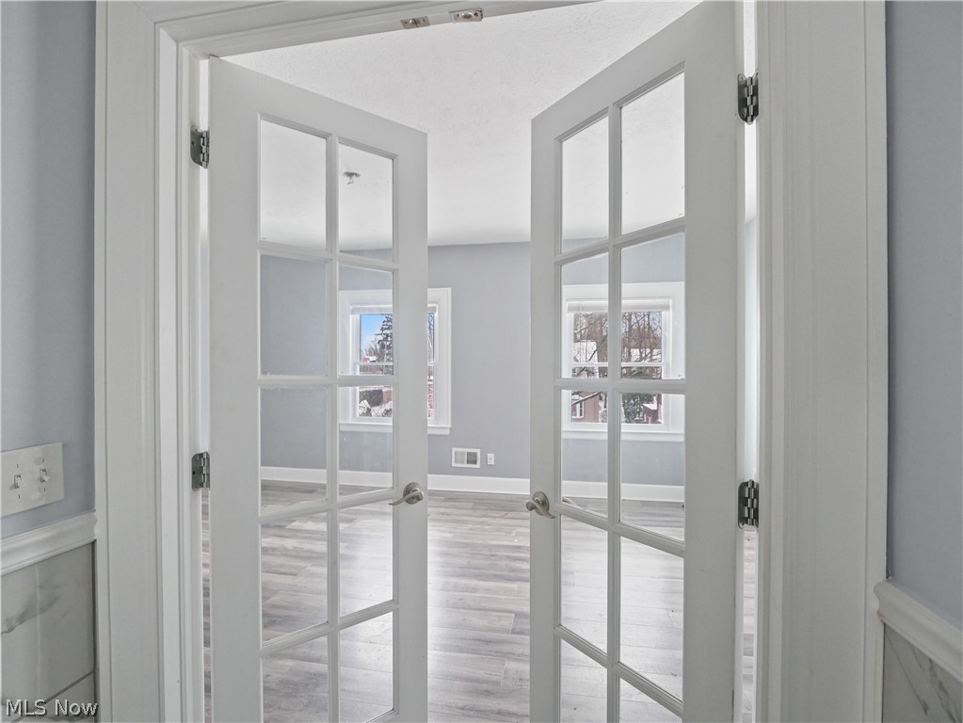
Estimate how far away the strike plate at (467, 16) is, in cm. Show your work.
Opposite edges: (451, 17), (483, 14)
Real size ≈ 6.8 cm
Size in the image = √((483 - 451)² + (17 - 14)²) = 32 px
Focal length ≈ 440 px
Distance = focal length × real size / size in the image = 440 × 6.8 / 32 = 93.5 cm
